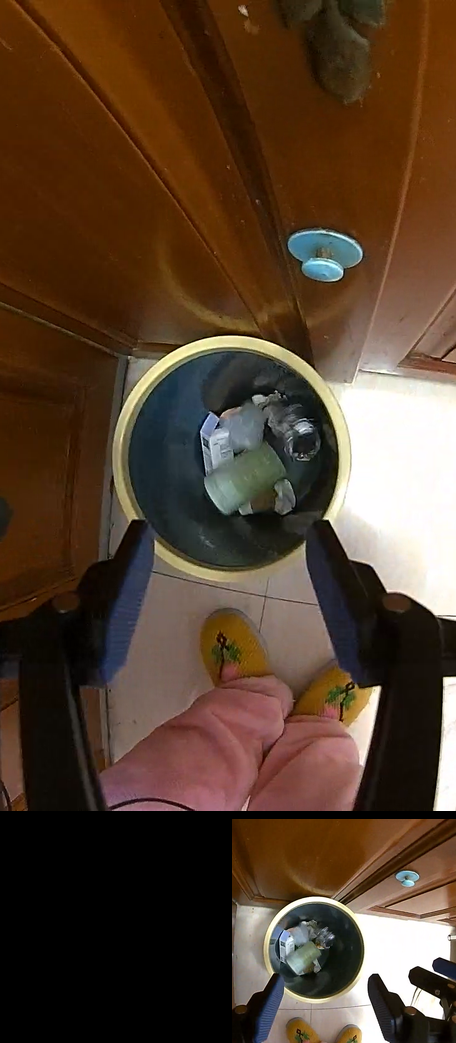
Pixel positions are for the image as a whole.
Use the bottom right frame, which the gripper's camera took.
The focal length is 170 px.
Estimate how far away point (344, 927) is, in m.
0.438
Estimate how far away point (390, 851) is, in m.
0.179
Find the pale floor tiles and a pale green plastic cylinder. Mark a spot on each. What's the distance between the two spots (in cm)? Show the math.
Pale floor tiles: at (393, 946), depth ~ 67.5 cm
Pale green plastic cylinder: at (303, 958), depth ~ 51.6 cm
Offset in the image plane ~ 35.6 cm
Depth offset = 67.5 - 51.6 = 15.9 cm
Straight-line distance = sqrt(offset in the image plane**2 + depth offset**2) = sqrt(35.6**2 + 15.9**2) = 39.0 cm
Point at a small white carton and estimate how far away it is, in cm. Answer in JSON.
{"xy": [286, 944], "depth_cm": 52.2}
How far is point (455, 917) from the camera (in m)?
0.523
